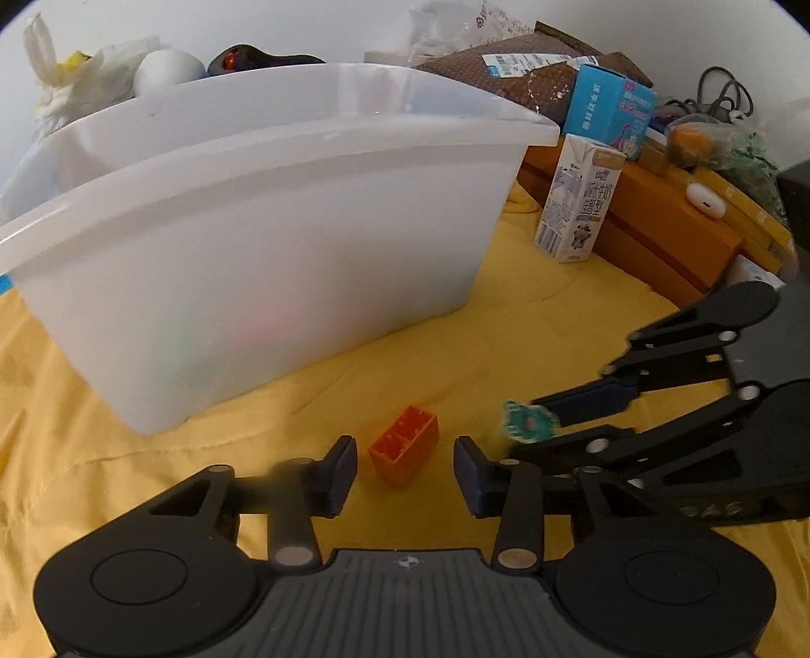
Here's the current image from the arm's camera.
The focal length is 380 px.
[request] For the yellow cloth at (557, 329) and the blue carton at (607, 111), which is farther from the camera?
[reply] the blue carton
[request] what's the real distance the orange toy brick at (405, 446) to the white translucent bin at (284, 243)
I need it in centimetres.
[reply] 9.7 cm
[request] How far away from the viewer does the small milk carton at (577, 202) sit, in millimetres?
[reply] 281 mm
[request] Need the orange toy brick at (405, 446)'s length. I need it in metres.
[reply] 0.037 m
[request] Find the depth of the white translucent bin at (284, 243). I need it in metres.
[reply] 0.134 m
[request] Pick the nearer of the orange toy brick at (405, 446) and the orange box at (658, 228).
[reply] the orange toy brick
